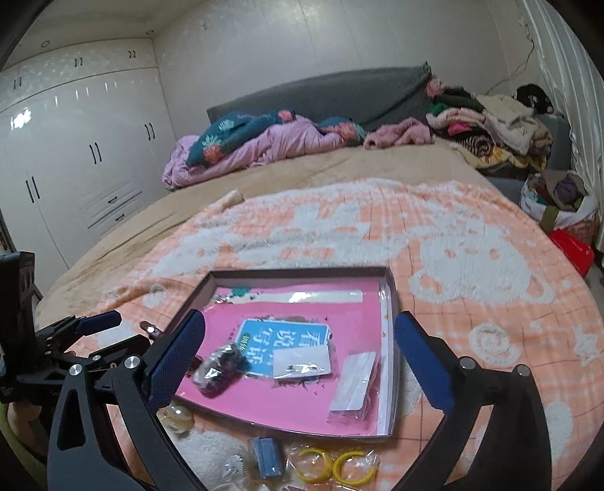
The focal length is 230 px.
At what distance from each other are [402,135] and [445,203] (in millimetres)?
942

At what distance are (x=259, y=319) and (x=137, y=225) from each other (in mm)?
1079

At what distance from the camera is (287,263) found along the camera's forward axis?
43.0cm

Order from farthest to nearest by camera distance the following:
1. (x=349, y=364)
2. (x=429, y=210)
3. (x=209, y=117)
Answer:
(x=209, y=117) → (x=429, y=210) → (x=349, y=364)

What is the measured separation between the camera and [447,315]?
0.247m

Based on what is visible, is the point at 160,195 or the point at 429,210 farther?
the point at 160,195

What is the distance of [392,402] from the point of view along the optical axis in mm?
162

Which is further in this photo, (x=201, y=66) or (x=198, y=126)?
(x=198, y=126)

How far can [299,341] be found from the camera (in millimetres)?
271

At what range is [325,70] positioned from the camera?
65.61 inches

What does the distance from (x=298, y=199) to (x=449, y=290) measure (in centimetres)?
51.9

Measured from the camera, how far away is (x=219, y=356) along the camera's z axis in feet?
0.779

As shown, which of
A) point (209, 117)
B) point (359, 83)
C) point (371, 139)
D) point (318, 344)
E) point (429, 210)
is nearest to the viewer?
point (318, 344)

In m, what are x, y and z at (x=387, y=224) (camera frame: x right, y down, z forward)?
(0.184, -0.045, 0.478)

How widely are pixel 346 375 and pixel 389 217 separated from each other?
384 mm

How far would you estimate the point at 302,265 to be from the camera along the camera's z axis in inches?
16.40

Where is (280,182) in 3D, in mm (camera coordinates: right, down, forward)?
(-90, -262, 954)

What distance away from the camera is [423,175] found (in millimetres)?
708

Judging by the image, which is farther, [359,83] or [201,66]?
[201,66]

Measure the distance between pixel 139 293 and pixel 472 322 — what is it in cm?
61.5

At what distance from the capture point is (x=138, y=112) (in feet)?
6.065

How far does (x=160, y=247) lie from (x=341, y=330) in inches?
24.52

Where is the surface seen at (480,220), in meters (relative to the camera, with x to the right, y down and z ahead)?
(0.393, -0.057, 0.404)
